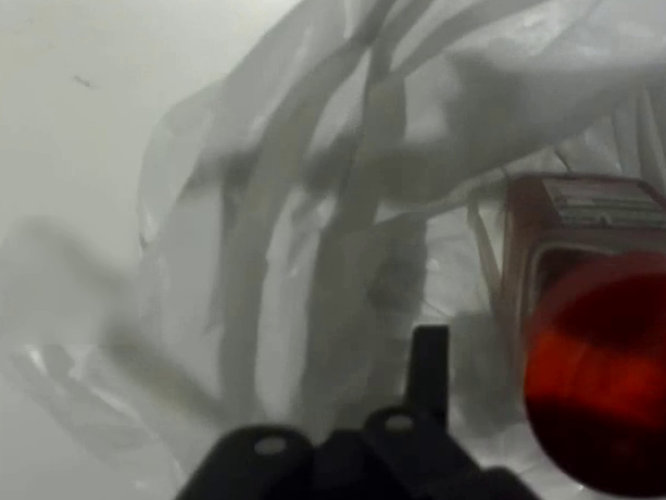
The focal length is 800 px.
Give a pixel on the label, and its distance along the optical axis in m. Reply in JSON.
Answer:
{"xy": [612, 204], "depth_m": 0.184}

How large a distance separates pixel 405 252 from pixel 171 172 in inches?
2.88

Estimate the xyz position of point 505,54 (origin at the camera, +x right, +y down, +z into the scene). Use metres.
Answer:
(0.039, -0.044, 0.175)

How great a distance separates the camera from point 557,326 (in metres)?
0.13

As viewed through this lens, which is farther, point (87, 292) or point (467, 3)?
point (87, 292)

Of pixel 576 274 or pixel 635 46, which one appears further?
pixel 635 46

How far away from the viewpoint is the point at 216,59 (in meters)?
0.24

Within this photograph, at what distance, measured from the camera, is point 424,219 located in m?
0.23

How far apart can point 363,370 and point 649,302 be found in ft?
0.42

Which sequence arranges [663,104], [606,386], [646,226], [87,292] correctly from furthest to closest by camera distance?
[87,292] → [663,104] → [646,226] → [606,386]

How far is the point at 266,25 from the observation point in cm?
23.4

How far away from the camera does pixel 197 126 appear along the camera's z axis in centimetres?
24.0

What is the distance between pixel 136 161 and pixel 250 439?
15.1 centimetres

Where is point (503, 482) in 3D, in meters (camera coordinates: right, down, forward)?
(0.021, 0.029, 0.097)

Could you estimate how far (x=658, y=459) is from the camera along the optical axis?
0.13 metres

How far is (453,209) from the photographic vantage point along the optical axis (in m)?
0.23

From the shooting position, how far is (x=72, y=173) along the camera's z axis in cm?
25.5

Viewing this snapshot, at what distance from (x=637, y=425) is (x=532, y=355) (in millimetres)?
21
